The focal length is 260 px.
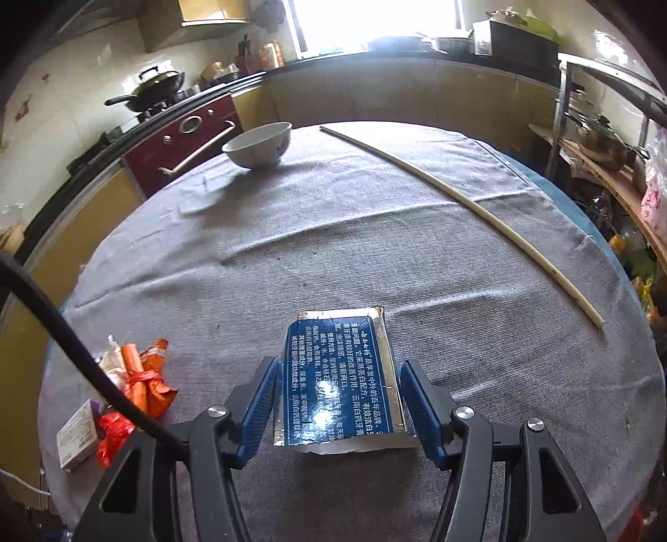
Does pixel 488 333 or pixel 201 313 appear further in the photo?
pixel 201 313

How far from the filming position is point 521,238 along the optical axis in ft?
0.62

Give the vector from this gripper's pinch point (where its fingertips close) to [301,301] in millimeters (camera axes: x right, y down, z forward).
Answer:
(-29, -31, 67)

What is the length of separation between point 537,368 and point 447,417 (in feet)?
0.37

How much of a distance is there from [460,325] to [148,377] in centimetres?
23.5

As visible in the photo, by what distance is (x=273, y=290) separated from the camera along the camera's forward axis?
0.21m

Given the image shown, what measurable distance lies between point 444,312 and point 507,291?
0.06 meters

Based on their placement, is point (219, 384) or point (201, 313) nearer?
point (219, 384)

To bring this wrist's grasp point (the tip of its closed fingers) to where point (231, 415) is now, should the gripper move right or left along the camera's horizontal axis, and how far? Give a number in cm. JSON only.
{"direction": "left", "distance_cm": 3.8}

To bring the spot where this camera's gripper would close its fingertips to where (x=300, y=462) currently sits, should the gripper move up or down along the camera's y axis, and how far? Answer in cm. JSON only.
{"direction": "down", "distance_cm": 6.2}

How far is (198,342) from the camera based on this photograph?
189mm

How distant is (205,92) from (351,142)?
0.78 metres

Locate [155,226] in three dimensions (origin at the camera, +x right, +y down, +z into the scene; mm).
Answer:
(-307, -114, 342)

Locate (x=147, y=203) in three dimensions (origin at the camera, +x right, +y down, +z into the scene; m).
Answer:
(-0.428, -0.203, 0.432)

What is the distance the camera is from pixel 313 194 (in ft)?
0.94

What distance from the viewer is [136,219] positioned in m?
0.40

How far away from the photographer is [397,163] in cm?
30.8

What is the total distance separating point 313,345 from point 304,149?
38.7 cm

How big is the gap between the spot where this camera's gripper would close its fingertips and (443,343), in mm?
73

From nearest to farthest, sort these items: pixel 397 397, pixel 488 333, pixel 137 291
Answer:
pixel 397 397
pixel 488 333
pixel 137 291

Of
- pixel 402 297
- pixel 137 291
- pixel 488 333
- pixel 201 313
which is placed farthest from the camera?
pixel 137 291

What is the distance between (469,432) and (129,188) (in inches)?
31.85

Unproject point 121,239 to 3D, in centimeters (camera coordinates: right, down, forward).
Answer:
(-42.3, -10.6, 35.9)

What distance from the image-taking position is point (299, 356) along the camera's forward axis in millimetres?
117

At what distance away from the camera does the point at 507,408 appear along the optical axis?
4.76 inches

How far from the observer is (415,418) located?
9.0 cm

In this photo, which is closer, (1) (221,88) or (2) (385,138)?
(2) (385,138)
